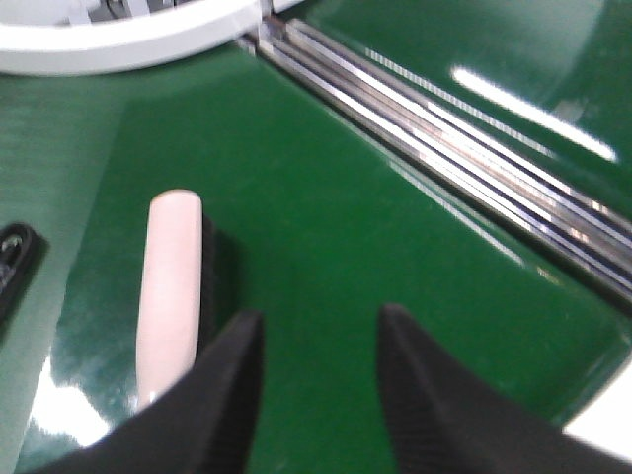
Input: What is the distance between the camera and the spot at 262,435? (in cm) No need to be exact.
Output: 32 centimeters
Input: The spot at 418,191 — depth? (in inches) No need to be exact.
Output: 17 inches
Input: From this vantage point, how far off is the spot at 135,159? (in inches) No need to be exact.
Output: 18 inches
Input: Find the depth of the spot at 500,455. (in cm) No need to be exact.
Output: 8 centimeters
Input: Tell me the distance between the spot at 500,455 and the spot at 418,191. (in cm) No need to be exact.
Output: 37 centimeters
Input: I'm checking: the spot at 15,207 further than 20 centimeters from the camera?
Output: yes
